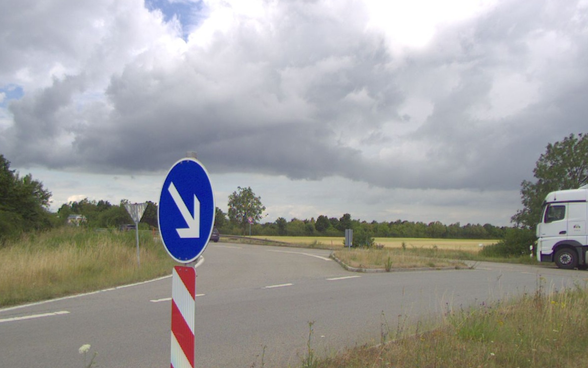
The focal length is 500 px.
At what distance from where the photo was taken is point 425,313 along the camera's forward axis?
340 inches

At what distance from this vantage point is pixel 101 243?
18061mm

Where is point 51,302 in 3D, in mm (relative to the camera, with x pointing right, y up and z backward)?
(-4488, -2104, -8555)

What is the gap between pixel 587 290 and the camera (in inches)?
388

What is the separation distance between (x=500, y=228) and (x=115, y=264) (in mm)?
34106

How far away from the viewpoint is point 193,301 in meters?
9.08

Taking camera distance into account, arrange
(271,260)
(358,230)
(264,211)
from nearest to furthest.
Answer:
(271,260)
(358,230)
(264,211)

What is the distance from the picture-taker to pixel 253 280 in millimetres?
12596

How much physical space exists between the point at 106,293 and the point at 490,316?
23.7 feet

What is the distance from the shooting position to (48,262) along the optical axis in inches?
547

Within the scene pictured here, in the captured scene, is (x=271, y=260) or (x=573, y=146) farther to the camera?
(x=573, y=146)

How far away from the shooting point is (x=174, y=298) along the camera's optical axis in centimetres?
938

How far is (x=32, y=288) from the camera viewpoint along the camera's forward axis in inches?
435

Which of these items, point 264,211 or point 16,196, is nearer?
point 16,196

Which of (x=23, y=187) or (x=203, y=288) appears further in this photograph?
(x=23, y=187)

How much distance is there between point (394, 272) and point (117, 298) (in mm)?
9083

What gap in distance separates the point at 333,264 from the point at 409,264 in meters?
2.63

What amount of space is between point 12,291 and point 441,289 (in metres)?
9.64

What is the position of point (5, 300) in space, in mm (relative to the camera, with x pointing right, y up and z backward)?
(-5652, -2185, -8982)

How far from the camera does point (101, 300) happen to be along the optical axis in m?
8.85

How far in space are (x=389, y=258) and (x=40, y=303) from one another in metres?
12.2

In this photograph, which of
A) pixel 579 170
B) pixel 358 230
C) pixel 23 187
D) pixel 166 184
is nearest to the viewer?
pixel 166 184

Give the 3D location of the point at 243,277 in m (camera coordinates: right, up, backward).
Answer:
(-1.41, -2.47, -13.43)
